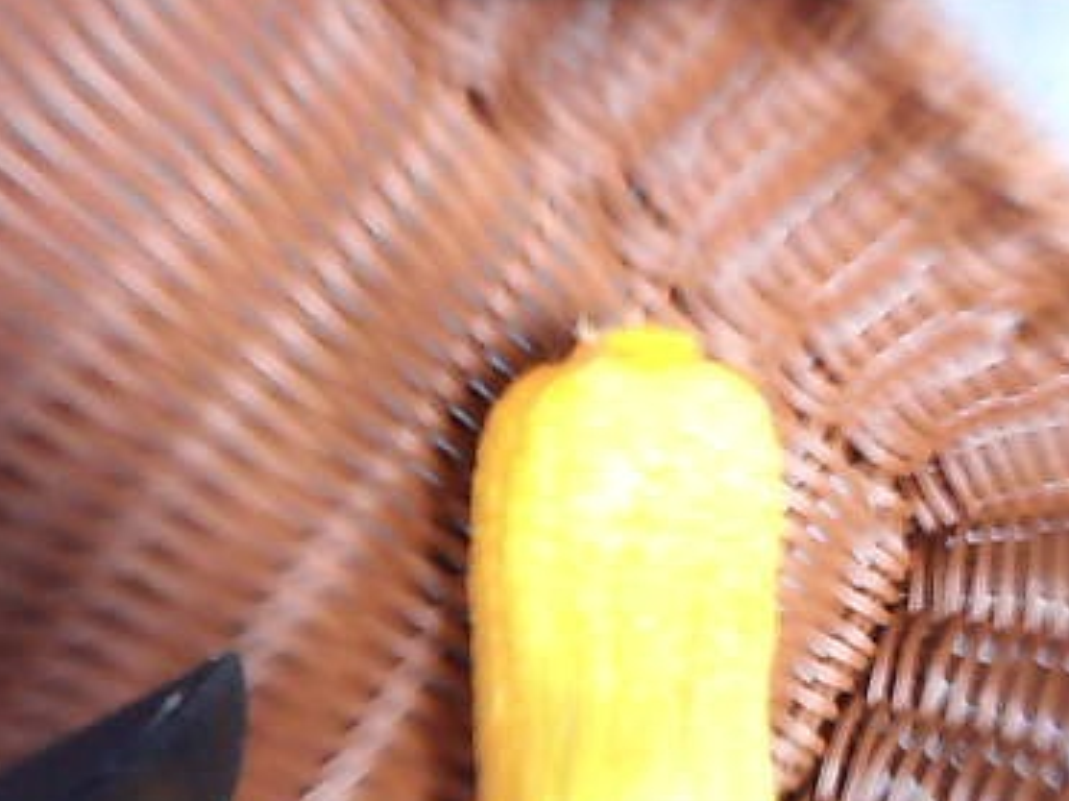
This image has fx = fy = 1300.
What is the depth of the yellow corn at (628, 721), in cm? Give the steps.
Actual span ≈ 4.6 cm
Edges: (472, 717), (769, 725)
Span in the image = √((769 − 472)² + (725 − 717)²) = 297 px
Distance from the camera = focal length × actual span ÷ span in the image = 1300 × 4.6 ÷ 297 = 20.1 cm
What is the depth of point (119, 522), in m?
0.189
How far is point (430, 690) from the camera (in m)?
0.214
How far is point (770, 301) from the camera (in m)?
0.233
